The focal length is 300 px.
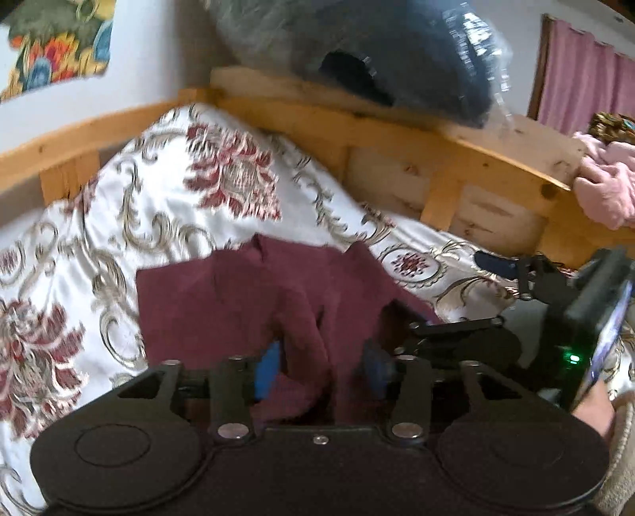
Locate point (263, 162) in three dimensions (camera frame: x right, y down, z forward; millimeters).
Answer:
(-88, -179, 442)

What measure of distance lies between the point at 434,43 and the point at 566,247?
0.330 m

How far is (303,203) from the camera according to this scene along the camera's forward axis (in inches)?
17.48

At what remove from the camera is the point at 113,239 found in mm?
316

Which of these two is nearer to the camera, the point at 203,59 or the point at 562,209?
the point at 562,209

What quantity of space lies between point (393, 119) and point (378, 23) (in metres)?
0.157

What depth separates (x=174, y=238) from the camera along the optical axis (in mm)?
334

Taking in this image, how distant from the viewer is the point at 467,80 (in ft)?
0.781

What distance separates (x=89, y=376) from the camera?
0.746ft

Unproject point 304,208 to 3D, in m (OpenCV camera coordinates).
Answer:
(-0.023, -0.102, 0.438)

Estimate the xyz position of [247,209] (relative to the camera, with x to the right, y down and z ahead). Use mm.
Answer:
(-96, -90, 389)

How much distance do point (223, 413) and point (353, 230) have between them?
36.3 cm

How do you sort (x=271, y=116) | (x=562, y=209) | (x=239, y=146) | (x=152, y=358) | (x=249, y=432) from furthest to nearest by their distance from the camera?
(x=271, y=116) → (x=239, y=146) → (x=562, y=209) → (x=152, y=358) → (x=249, y=432)

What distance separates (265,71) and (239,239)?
340 millimetres

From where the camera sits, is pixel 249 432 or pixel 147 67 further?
pixel 147 67

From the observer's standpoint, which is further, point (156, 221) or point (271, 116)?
point (271, 116)

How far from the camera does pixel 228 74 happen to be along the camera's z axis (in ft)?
1.674

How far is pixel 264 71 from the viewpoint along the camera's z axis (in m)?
0.453

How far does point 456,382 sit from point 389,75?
336 millimetres

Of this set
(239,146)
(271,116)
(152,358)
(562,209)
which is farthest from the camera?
(271,116)

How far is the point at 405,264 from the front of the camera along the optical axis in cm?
35.3

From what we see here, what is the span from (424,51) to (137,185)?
1.328 feet

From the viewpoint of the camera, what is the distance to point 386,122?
15.13 inches
